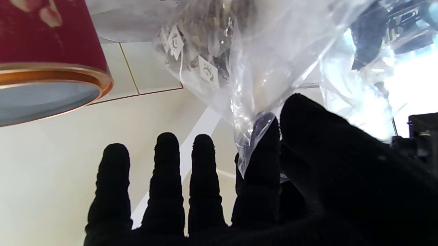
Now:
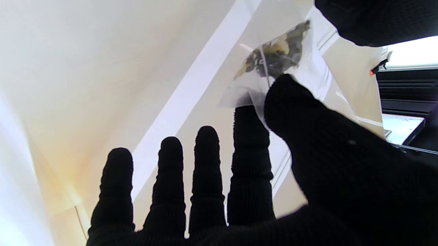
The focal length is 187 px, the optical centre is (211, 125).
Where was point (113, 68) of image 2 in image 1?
[57, 202]
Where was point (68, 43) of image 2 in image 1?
[11, 179]
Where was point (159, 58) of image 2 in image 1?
hidden
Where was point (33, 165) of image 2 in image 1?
out of view
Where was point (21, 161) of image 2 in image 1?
out of view
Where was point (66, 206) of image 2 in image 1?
out of view
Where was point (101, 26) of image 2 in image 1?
[54, 158]
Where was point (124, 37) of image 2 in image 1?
[78, 167]
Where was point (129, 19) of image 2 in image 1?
[87, 149]
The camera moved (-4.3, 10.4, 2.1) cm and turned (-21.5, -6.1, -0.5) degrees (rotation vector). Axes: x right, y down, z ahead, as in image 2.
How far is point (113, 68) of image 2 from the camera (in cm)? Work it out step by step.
Same point in image 1: (57, 202)
Lens distortion: small
Without the rotation = (57, 202) rotated by (21.5, 6.1, 0.5) degrees = (97, 124)
Shift in y = 124 - 68 = 56 px
Pixels from centre = 124 - 125 = -1 px
Depth = (focal length * move down - pixels from centre * move ahead) / shift = (187 * 10.4 - (-1) * 2.1) / 56 = (1944.8 - (-2.1)) / 56 = 1946.9 / 56 = 34.8 cm
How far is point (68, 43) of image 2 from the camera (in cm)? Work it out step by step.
Same point in image 1: (11, 179)
Lens distortion: too large to triangulate
Depth: about 31.1 cm
